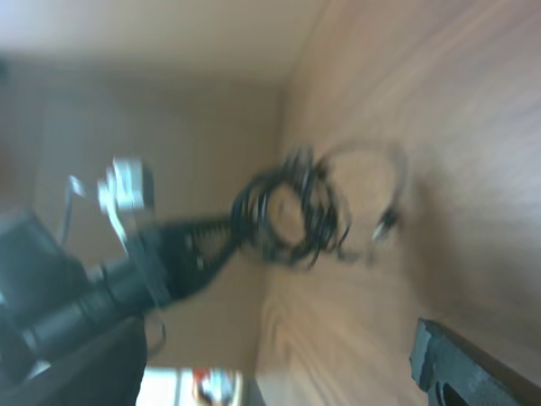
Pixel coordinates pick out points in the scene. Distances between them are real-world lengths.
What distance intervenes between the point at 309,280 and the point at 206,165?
0.505 m

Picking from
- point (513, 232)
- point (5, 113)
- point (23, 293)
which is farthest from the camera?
point (5, 113)

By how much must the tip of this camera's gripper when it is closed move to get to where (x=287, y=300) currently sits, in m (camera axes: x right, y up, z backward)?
(0.031, -0.152, -0.607)

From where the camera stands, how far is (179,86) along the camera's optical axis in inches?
38.43

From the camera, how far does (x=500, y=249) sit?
0.217 m

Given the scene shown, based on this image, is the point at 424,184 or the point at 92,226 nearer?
the point at 424,184

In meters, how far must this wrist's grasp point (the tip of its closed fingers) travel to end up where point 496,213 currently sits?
0.191

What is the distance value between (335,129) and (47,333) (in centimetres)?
41.9

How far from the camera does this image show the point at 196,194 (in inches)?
38.03

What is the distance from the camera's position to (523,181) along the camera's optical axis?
20.6 cm

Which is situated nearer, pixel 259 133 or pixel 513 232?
pixel 513 232

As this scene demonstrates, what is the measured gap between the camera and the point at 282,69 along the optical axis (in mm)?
905

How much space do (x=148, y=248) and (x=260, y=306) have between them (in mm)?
725

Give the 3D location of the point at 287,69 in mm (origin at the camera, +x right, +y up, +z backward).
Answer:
(44, 331, -902)

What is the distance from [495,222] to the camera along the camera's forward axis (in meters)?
0.223

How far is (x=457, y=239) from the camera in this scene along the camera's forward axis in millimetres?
256

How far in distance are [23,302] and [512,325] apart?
330 mm

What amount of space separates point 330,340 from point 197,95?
2.436 feet

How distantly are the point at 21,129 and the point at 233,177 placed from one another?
0.540m

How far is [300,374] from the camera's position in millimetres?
585

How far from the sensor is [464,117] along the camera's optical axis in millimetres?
259

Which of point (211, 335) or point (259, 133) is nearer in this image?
point (211, 335)

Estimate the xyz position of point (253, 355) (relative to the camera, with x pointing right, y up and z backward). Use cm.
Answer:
(-4.5, -39.8, -95.4)

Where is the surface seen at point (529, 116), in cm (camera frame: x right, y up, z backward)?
(15.1, 5.0, -20.5)

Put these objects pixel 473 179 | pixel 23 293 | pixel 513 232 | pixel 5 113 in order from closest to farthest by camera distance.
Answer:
pixel 513 232 → pixel 473 179 → pixel 23 293 → pixel 5 113

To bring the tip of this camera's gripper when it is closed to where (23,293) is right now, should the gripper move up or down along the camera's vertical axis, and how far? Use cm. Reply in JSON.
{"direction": "down", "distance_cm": 3.2}

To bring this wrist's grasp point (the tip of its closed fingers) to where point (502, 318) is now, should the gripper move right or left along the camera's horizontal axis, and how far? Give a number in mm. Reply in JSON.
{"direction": "right", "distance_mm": 134}
